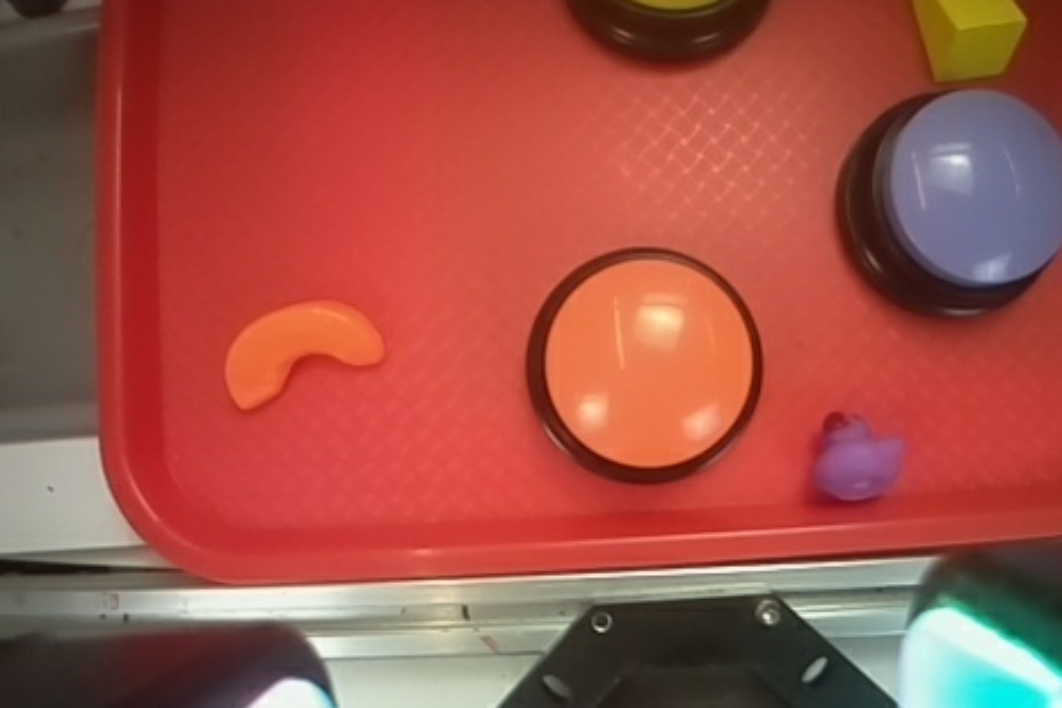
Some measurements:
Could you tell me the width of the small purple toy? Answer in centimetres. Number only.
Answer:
3
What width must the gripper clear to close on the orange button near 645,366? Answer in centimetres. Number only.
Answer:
8
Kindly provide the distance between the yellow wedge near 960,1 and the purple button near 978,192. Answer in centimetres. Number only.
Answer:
8
